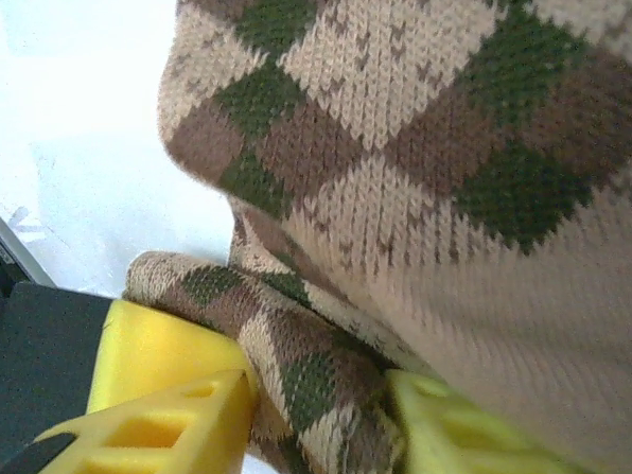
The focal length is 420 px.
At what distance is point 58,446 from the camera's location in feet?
0.198

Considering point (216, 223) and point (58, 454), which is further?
point (216, 223)

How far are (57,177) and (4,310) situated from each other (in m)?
0.128

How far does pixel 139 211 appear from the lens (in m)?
0.159

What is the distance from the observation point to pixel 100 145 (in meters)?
0.165

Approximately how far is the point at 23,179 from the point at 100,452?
25.9 cm

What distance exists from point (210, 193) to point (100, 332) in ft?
0.160

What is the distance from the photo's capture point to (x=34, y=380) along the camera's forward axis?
9.4 centimetres

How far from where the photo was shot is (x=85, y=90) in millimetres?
158

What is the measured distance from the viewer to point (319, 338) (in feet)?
0.272

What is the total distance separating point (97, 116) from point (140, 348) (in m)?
0.108

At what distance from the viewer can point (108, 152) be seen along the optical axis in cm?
16.1

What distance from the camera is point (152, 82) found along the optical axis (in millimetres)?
125

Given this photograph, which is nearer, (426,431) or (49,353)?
(426,431)

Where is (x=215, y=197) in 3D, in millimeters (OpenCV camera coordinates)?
(-29, -12, 122)

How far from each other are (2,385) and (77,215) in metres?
0.130

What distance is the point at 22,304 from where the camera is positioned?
0.106m

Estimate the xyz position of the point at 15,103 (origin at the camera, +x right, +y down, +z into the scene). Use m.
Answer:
(-0.162, -0.072, 0.221)

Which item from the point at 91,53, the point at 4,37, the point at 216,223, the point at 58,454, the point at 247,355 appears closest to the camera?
the point at 58,454

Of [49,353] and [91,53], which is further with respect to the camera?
[91,53]

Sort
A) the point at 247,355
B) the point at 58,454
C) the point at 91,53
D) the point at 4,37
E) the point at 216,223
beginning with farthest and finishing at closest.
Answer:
the point at 4,37, the point at 91,53, the point at 216,223, the point at 247,355, the point at 58,454

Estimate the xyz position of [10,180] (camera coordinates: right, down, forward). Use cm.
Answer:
(-21.3, -3.9, 28.4)
